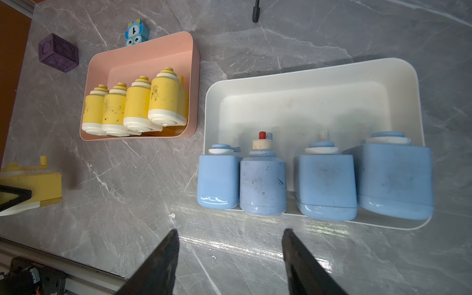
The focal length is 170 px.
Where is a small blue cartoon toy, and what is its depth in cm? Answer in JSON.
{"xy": [136, 35], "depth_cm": 37.5}
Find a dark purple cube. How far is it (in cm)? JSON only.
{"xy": [58, 53], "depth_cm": 41.5}
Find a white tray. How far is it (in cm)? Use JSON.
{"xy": [351, 98], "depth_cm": 24.4}
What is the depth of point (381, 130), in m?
0.23
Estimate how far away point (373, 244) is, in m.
0.22
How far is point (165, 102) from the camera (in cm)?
24.9
